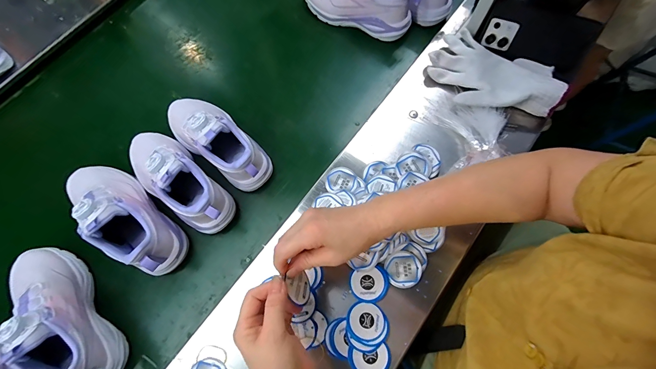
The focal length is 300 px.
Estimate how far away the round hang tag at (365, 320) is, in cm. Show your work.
Edge pixels: (367, 302), (367, 344)
Real span across the view ≈ 5.5 cm
Apparent span = 344 - 302 = 42 px
Distance from the camera = focal length * real span / apparent span = 300 * 5.5 / 42 = 39.3 cm
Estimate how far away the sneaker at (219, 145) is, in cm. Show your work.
Edge pixels: (171, 102), (268, 180)
Real span across the view ≈ 19.8 cm
Apparent span = sqrt((268 - 171)^2 + (180 - 102)^2) = 124 px
Distance from the camera = focal length * real span / apparent span = 300 * 19.8 / 124 = 47.9 cm
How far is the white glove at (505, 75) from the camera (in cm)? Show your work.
Edge pixels: (430, 52), (555, 106)
Real span across the view ≈ 22.5 cm
Apparent span = sqrt((555 - 430)^2 + (106 - 52)^2) = 136 px
Distance from the camera = focal length * real span / apparent span = 300 * 22.5 / 136 = 49.6 cm
